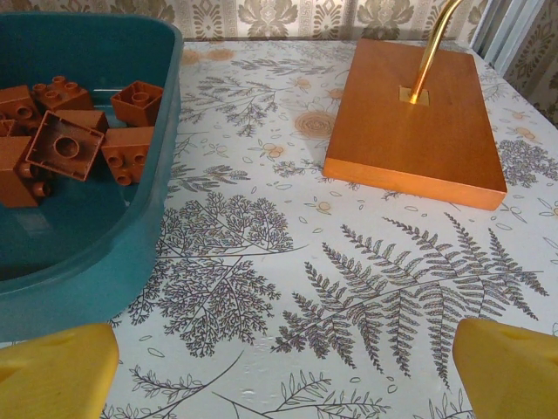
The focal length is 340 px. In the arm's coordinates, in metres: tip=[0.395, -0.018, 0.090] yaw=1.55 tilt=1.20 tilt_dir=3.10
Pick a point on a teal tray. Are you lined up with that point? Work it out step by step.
Teal tray: at (96, 271)
Going straight down, the gripper lands at: (280, 409)
Error right in the image ≈ -0.072 m
Error up in the image ≈ 0.036 m
Image right, in the arm's axes = (cos(yaw), sin(yaw)) = (cos(1.55), sin(1.55)) = (0.021, 1.000)
Image up, in the arm's axes = (-sin(yaw), cos(yaw)) = (-1.000, 0.021)
Move = error right * image right + error up * image up = -0.072 * (0.021, 1.000) + 0.036 * (-1.000, 0.021) = (-0.038, -0.071) m
Goal = tip + move = (0.395, -0.018) + (-0.038, -0.071) = (0.357, -0.089) m
Distance to move = sqrt((-0.038)^2 + (-0.071)^2) = 0.081 m
Lined up (within 0.02 m)? 0.081 >= 0.02, so no
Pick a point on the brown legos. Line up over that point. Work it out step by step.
Brown legos: at (74, 140)
Going straight down, the gripper lands at: (280, 409)
Error right in the image ≈ -0.122 m
Error up in the image ≈ 0.131 m
Image right, in the arm's axes = (cos(yaw), sin(yaw)) = (cos(1.55), sin(1.55)) = (0.021, 1.000)
Image up, in the arm's axes = (-sin(yaw), cos(yaw)) = (-1.000, 0.021)
Move = error right * image right + error up * image up = -0.122 * (0.021, 1.000) + 0.131 * (-1.000, 0.021) = (-0.134, -0.119) m
Goal = tip + move = (0.395, -0.018) + (-0.134, -0.119) = (0.261, -0.137) m
Distance to move = sqrt((-0.134)^2 + (-0.119)^2) = 0.179 m
Lined up before moving (within 0.02 m)? 0.179 >= 0.02, so no
